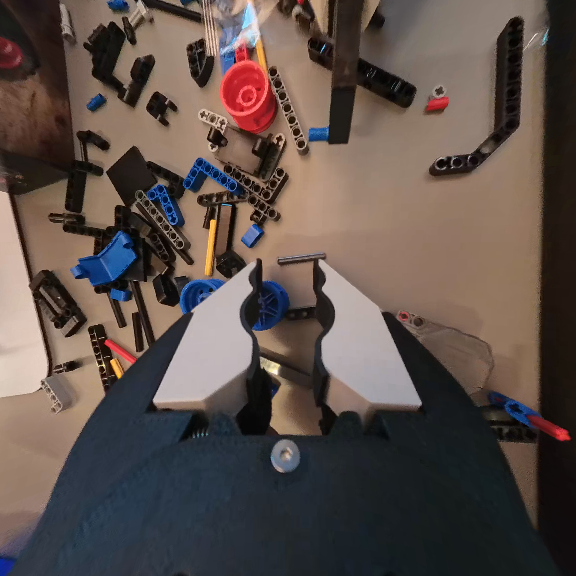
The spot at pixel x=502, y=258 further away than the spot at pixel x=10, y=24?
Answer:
No
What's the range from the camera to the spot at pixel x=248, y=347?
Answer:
Approximately 3.1 in
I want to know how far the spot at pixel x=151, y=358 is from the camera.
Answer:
Approximately 2.9 in
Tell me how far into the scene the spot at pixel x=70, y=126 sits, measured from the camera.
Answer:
Approximately 7.5 in
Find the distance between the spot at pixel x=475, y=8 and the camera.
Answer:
Approximately 5.1 in
